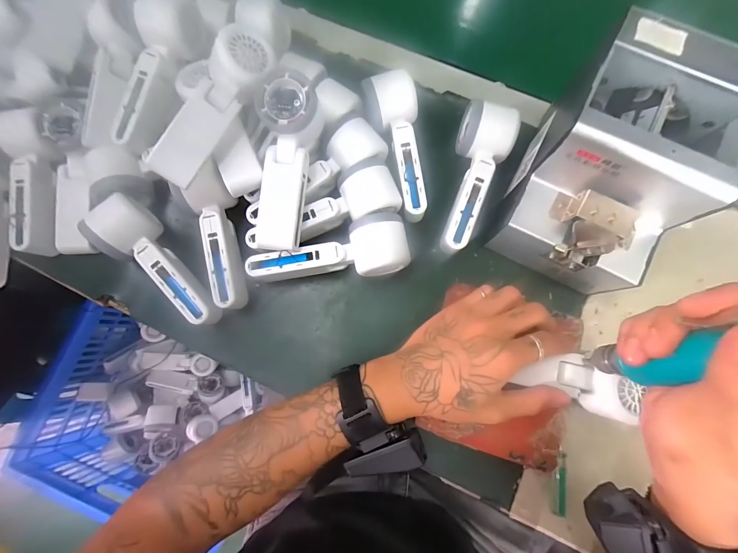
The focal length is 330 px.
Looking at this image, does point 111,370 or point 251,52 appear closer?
point 251,52

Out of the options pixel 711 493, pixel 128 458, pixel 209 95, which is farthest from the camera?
pixel 128 458

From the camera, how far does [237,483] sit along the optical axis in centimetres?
26.7

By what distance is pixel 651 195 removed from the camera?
283 mm

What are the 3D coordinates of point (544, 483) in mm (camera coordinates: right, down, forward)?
(172, 204, 327)

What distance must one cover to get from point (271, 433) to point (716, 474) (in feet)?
0.939

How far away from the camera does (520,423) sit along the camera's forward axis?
1.022 feet

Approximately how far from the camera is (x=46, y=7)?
0.344m

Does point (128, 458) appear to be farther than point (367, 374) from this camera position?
Yes

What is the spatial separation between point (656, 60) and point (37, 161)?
0.584 m

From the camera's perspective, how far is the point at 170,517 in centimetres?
25.4

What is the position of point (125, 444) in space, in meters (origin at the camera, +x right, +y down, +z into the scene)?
(-0.525, 0.362, 0.716)

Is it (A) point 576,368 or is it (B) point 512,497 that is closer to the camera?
(A) point 576,368

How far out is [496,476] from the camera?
1.086 feet

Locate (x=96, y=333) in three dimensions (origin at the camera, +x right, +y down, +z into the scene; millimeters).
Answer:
(-566, 118, 690)

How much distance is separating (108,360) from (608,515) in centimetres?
90.5

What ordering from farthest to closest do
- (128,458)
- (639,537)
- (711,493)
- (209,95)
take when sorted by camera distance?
(128,458) > (209,95) > (639,537) > (711,493)

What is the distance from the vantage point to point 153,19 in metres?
0.341

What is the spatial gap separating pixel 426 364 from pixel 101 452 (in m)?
0.819

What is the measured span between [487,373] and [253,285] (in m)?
0.255

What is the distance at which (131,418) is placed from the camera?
0.692 meters

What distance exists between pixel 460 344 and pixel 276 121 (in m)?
0.260

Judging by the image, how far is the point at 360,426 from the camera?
0.886ft
